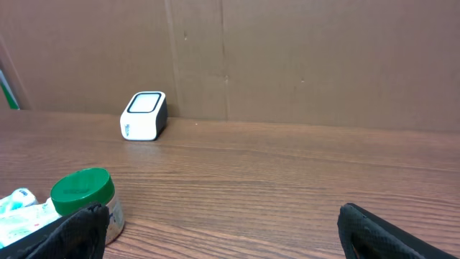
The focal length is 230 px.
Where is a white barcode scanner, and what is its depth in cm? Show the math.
Pixel: (144, 116)
Edges: (121, 115), (167, 115)
Apparent size = 167 - 121 = 46 px
Physical size ≈ 10.9 cm
Depth = focal length · physical size / apparent size = 230 · 10.9 / 46 = 54.5 cm
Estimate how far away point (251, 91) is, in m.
0.612
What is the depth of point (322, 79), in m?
0.555
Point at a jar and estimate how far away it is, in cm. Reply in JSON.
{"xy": [85, 187], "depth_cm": 27.8}
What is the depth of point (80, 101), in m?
0.792
